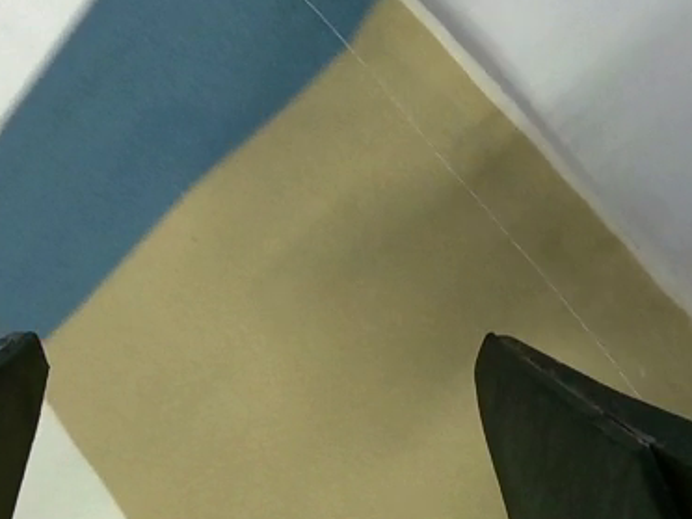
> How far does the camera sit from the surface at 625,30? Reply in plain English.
The surface at 625,30 appears at a camera distance of 171 mm.
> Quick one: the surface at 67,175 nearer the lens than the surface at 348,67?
No
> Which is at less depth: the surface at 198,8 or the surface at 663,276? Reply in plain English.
Between the surface at 198,8 and the surface at 663,276, the one closer to the camera is the surface at 663,276.
